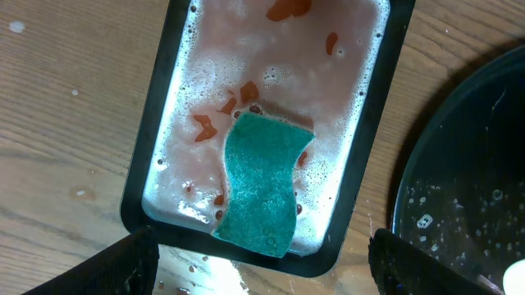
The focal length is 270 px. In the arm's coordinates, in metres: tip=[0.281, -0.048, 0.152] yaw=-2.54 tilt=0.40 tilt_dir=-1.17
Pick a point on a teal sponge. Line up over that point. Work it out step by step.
Teal sponge: at (262, 184)
Spot straight below the gripper: (250, 176)
Error right in the picture ≈ 0.010 m
Error up in the picture ≈ -0.006 m
Picture right, in the arm's axes = (cos(yaw), sin(yaw)) = (cos(-2.54), sin(-2.54)) = (-0.824, -0.566)
Picture up, in the arm's axes = (-sin(yaw), cos(yaw)) = (0.566, -0.824)
Move = error right × picture right + error up × picture up = 0.010 × (-0.824, -0.566) + (-0.006) × (0.566, -0.824) = (-0.012, -0.001) m
New position = tip + move = (0.281, -0.048) + (-0.012, -0.001) = (0.269, -0.049) m
Distance to move = √((-0.012)² + (-0.001)²) = 0.012 m
Already lined up (within 0.02 m)? 0.012 < 0.02, so yes
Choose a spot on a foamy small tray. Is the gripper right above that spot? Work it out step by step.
Foamy small tray: at (363, 156)
Spot straight below the gripper: (250, 176)
Error right in the picture ≈ 0.102 m
Error up in the picture ≈ 0.018 m
Picture right, in the arm's axes = (cos(yaw), sin(yaw)) = (cos(-2.54), sin(-2.54)) = (-0.824, -0.566)
Picture up, in the arm's axes = (-sin(yaw), cos(yaw)) = (0.566, -0.824)
Move = error right × picture right + error up × picture up = 0.102 × (-0.824, -0.566) + 0.018 × (0.566, -0.824) = (-0.074, -0.073) m
New position = tip + move = (0.281, -0.048) + (-0.074, -0.073) = (0.207, -0.121) m
Distance to move = √((-0.074)² + (-0.073)²) = 0.104 m
Lined up (within 0.02 m)? 0.104 ≥ 0.02, so no
